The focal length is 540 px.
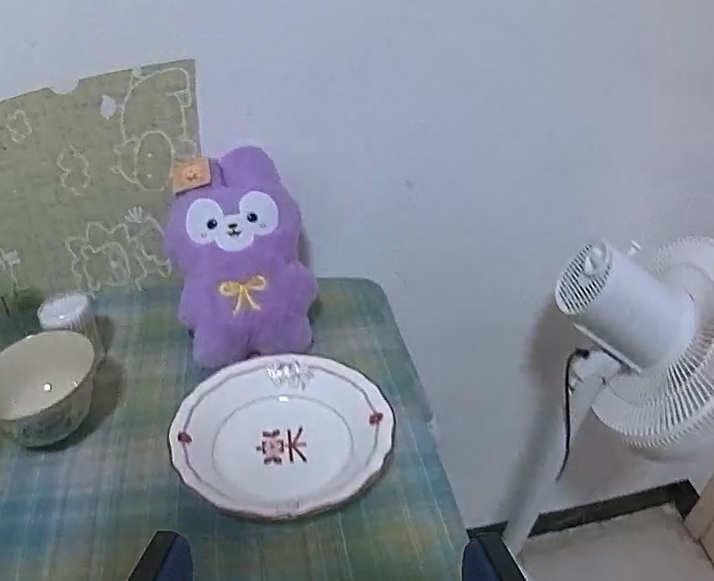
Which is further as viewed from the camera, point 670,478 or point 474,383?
point 670,478

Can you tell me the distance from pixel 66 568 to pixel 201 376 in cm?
22.7

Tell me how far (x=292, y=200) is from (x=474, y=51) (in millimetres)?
263

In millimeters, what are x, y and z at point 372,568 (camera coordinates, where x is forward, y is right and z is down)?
(327, 12, 183)

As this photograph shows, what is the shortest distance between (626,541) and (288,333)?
106.2 cm

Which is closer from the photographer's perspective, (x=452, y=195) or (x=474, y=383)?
(x=452, y=195)

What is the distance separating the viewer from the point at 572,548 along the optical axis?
1.077m

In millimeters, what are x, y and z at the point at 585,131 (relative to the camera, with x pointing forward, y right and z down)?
(624, 284, -210)

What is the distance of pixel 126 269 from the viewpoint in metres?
0.606

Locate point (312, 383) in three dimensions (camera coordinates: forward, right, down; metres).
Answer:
(0.463, -0.039, 0.080)

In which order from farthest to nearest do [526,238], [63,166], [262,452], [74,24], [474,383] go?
[474,383] > [526,238] > [63,166] > [74,24] > [262,452]

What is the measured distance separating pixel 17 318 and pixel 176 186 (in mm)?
221

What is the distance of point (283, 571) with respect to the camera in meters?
0.325

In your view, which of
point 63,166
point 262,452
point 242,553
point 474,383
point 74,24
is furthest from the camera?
point 474,383

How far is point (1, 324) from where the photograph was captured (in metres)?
0.464

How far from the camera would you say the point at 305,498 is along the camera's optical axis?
1.141ft

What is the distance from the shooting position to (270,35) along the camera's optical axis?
51.2 centimetres

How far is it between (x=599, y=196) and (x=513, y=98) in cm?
18.7

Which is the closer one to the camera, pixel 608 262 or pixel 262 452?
pixel 262 452

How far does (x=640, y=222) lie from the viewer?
27.81 inches

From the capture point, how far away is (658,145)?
64.8 cm

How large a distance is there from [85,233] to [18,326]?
0.135 meters

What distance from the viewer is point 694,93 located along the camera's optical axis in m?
0.612
